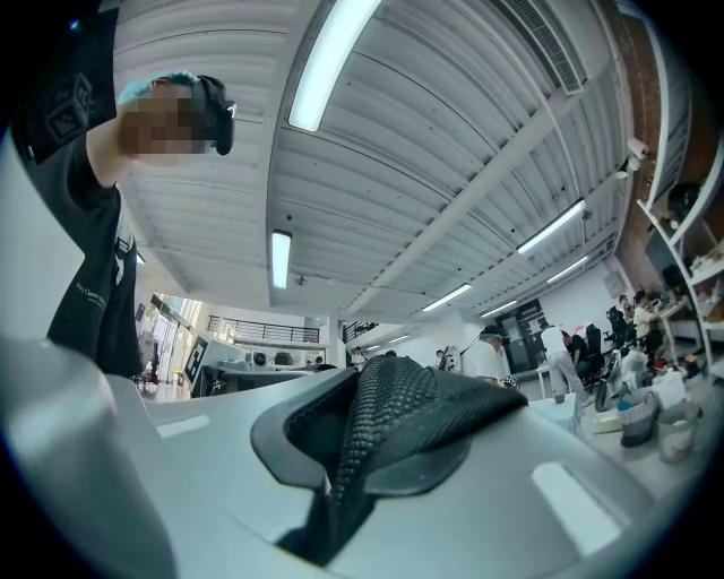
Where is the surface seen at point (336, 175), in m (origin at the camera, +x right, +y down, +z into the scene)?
(-0.280, -1.068, 1.480)

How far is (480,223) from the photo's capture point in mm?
2076

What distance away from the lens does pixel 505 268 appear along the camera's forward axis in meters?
3.05

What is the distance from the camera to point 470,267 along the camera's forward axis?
3.09 metres

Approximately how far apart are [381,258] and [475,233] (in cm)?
151.4

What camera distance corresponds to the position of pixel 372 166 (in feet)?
4.68

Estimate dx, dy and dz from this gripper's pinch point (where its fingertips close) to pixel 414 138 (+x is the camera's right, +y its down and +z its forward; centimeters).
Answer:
(43.7, -134.1, 108.1)

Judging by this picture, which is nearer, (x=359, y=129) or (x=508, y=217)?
(x=359, y=129)

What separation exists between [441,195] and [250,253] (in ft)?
8.99

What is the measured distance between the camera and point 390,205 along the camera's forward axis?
1836mm

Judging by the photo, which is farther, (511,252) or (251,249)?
(511,252)

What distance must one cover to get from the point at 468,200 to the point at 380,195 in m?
0.97

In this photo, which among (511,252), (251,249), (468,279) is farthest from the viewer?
(468,279)

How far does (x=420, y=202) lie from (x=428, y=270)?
1.55m

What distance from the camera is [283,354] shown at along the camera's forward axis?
9.515 ft

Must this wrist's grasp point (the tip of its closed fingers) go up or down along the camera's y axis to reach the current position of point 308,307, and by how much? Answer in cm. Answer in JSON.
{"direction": "down", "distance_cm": 46.6}

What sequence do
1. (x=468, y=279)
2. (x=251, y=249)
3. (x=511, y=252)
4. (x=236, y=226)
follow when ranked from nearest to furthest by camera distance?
(x=236, y=226) → (x=251, y=249) → (x=511, y=252) → (x=468, y=279)

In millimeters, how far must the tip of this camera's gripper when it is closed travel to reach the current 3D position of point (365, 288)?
3444

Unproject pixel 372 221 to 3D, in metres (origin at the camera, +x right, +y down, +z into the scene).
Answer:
(0.091, -0.797, 2.027)

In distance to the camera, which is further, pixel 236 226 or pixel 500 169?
pixel 236 226

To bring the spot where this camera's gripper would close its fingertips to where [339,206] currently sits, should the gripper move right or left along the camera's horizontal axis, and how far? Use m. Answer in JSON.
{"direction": "left", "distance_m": 0.278}

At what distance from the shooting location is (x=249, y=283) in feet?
9.80

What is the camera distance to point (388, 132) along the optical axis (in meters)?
1.15

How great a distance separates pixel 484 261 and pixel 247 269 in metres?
4.42

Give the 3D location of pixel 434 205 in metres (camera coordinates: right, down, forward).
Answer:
(0.827, -0.957, 1.839)

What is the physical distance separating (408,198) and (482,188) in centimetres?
80.5

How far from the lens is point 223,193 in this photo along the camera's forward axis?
1409mm
